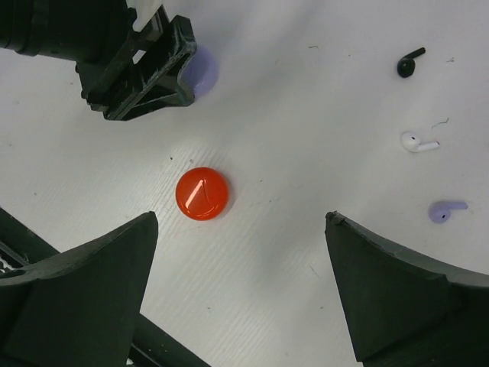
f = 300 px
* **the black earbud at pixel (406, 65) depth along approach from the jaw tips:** 6.7 inches
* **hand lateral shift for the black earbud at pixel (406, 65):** 5.9 inches to the right
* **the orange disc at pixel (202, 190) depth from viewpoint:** 10.5 inches
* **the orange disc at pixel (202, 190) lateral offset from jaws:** 1.4 inches to the left
